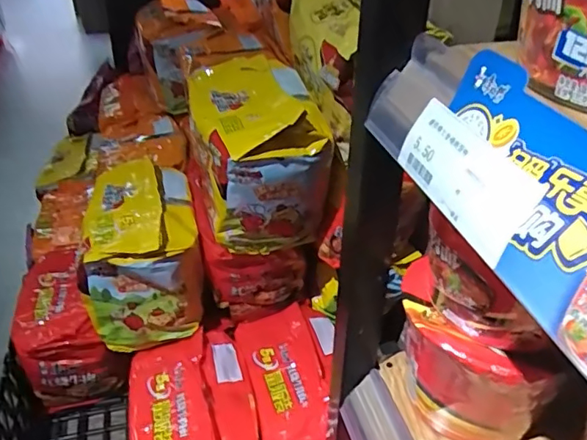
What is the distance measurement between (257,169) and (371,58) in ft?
0.71

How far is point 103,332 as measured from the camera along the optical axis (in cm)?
65.0

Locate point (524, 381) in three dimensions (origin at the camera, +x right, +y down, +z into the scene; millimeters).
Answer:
(148, 103, 343)

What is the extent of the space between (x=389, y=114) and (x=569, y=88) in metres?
0.09

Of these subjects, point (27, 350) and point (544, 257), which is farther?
point (27, 350)

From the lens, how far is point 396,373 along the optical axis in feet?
1.54

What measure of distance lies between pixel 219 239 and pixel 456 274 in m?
0.33

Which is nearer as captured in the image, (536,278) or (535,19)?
(536,278)

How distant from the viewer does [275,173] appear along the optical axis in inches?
21.46

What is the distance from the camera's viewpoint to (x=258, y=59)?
69.8 cm

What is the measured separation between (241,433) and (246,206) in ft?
0.78

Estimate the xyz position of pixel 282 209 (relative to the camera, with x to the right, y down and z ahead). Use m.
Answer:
(-0.012, -0.012, 0.581)

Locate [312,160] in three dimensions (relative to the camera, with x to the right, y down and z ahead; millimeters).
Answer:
(19, -60, 548)

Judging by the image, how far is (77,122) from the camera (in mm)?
1134

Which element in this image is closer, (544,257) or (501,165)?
(544,257)

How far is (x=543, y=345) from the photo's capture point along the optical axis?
349mm

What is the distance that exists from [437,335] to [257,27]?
0.67 m

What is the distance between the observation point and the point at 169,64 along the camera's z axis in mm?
905

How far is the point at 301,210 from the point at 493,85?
37.4 centimetres

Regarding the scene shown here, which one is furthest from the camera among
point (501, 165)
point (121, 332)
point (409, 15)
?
point (121, 332)

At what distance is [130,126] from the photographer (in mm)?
901

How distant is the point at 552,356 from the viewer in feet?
1.16

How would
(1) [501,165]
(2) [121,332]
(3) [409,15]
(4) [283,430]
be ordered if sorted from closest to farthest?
(1) [501,165] < (3) [409,15] < (4) [283,430] < (2) [121,332]
